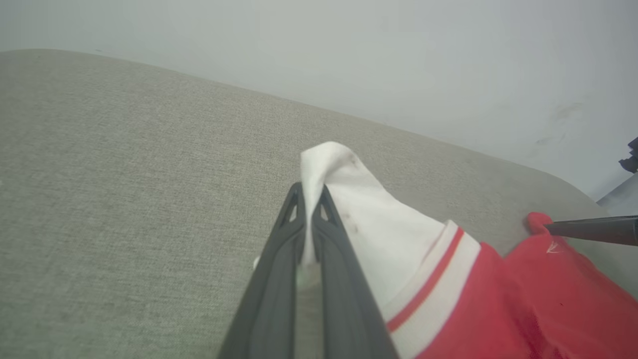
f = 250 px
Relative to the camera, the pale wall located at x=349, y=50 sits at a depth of 50.4 centimeters.
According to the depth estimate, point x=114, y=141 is 20.5 centimeters from the camera.
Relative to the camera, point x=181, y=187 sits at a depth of 18.9 centimeters.
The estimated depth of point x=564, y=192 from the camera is 41.8 centimeters.
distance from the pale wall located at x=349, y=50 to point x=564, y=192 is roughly 48.2 centimeters
